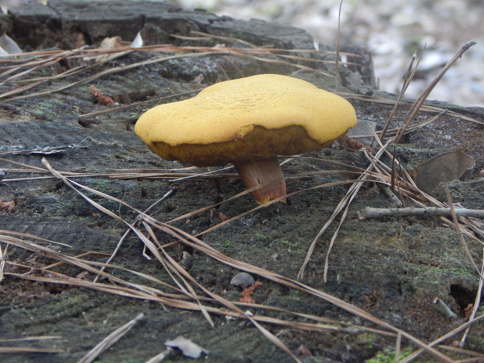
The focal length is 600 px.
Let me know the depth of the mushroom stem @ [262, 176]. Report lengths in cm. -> The depth is 19.8cm.
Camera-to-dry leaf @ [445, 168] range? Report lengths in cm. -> 21.7cm from the camera.
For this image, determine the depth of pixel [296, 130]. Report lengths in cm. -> About 17.6cm from the camera.
